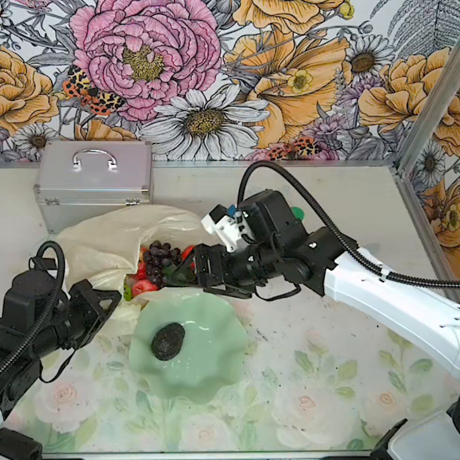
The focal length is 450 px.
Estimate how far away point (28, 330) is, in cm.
58.1
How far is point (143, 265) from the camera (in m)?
0.965
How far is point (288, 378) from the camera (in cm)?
86.9
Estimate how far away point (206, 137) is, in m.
1.227
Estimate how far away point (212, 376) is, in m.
0.863
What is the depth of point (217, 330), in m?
0.921
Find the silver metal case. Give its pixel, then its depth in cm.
(76, 180), 100.9 cm
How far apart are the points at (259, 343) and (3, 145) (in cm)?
85.3
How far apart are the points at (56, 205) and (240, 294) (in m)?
0.485
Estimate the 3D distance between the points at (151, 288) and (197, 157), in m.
0.482
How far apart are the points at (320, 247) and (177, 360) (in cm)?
42.8
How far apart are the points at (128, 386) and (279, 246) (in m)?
0.434
